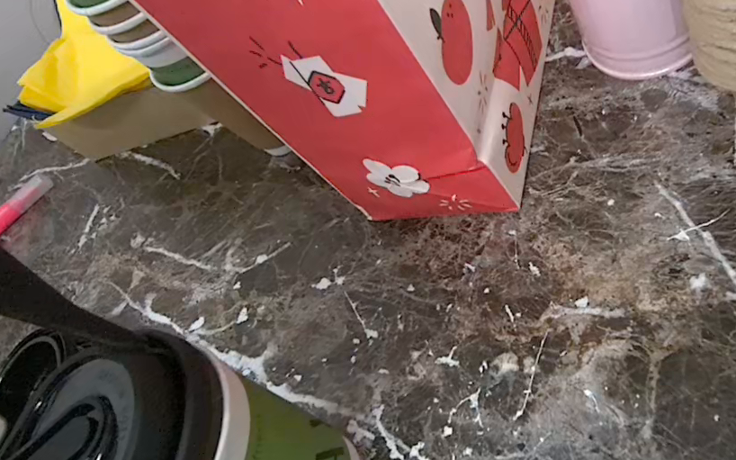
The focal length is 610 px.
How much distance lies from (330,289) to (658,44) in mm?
249

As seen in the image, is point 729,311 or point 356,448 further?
point 356,448

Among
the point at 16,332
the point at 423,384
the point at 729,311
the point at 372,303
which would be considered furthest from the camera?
the point at 16,332

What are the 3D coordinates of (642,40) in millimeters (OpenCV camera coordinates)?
(159, -103, 322)

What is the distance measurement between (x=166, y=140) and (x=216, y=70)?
0.30 meters

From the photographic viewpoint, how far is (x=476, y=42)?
1.013 feet

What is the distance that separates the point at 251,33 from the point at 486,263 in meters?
0.17

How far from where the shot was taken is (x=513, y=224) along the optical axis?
353 millimetres

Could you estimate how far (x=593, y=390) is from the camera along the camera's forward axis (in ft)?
0.92

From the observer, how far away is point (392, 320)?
373 millimetres

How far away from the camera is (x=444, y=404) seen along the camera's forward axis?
32.7 cm

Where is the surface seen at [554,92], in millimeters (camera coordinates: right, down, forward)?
(124, -85, 381)

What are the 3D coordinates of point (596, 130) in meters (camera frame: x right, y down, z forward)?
(0.140, -0.057, 0.349)

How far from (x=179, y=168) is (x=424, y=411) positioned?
331 mm

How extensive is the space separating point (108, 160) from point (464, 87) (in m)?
0.43

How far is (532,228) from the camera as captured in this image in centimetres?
34.4

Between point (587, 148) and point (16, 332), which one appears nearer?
point (587, 148)

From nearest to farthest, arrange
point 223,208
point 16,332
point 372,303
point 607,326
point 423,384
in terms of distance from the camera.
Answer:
point 607,326, point 423,384, point 372,303, point 223,208, point 16,332

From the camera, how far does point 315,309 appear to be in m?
0.41

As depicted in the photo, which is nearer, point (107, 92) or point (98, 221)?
point (107, 92)

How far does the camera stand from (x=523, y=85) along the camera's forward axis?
1.181ft

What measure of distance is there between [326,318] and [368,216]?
0.07 meters

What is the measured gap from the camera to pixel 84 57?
62.7 cm
